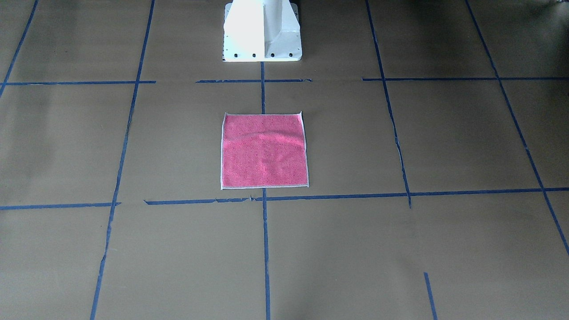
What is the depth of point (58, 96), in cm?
94.1
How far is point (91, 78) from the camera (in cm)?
97.0
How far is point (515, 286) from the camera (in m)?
0.769
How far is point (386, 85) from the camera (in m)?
1.011
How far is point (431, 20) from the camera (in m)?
1.143
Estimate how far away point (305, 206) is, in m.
0.831
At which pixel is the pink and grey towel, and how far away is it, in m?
(258, 150), 0.888 m
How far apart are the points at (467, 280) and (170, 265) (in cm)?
74.3
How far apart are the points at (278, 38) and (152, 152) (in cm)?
56.0
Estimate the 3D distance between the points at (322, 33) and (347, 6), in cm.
16.9
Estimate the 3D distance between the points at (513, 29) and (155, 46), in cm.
129.1
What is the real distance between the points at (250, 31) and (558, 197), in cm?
105.4
